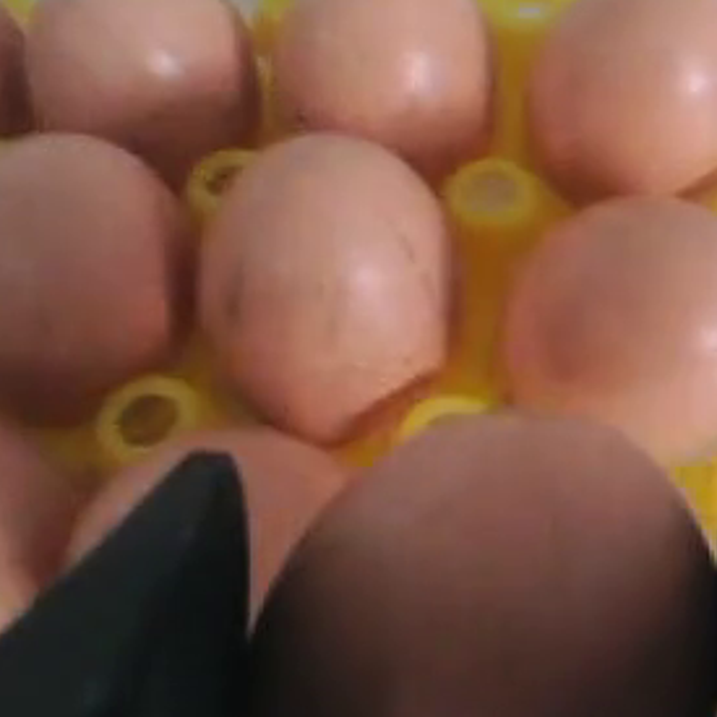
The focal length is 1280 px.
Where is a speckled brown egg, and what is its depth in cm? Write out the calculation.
Pixel: (379, 56)
Edges: (288, 13), (494, 86)
Span in pixels = √((494 - 288)² + (86 - 13)²) = 219 px
Physical span ≈ 3.9 cm
Distance = focal length × physical span / span in pixels = 1280 × 3.9 / 219 = 22.8 cm
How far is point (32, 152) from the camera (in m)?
0.203
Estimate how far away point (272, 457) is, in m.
0.173
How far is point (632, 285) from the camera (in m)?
0.183
